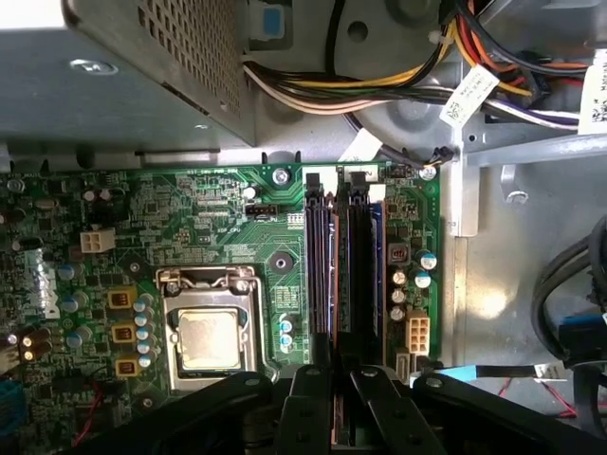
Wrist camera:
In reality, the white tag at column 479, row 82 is 1.2 centimetres wide.
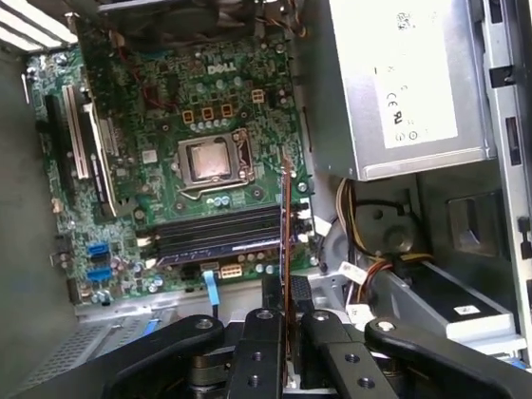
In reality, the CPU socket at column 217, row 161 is 4.7 centimetres wide.
